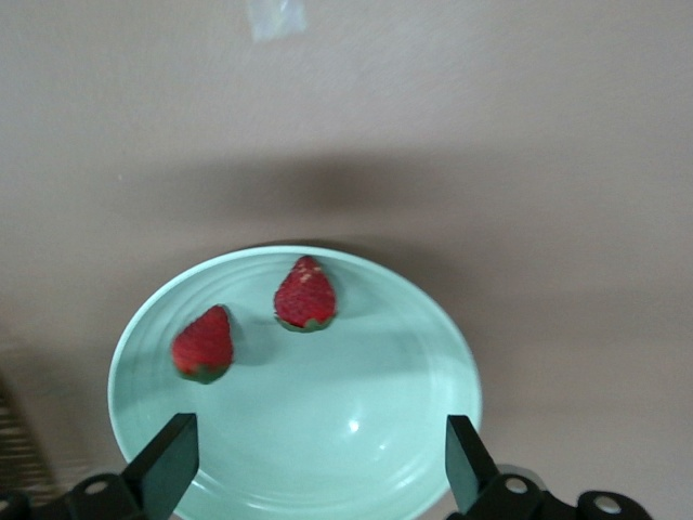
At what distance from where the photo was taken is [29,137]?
20.1cm

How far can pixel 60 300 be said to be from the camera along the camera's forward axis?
0.23 metres

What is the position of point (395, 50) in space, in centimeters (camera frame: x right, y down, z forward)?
(2.1, -9.8, 19.0)

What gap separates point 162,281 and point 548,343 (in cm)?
22.0

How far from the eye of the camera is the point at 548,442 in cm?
26.6

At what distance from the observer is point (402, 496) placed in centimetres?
25.3

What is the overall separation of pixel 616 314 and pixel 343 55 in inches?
8.01

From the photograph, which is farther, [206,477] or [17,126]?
[206,477]

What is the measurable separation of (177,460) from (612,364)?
24.1cm

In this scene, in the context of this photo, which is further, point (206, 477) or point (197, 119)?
point (206, 477)

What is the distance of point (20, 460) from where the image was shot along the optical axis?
0.870 feet

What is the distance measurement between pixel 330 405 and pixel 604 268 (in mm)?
173

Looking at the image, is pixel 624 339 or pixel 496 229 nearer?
pixel 496 229

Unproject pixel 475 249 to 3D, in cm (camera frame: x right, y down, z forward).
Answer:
(6.7, -0.8, 22.3)

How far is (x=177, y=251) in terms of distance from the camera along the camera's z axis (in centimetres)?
22.1

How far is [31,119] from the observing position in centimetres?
19.8

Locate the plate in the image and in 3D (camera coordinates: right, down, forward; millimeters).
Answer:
(357, 424), at (5, 96, 253)

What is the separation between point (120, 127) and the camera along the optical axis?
20.0cm
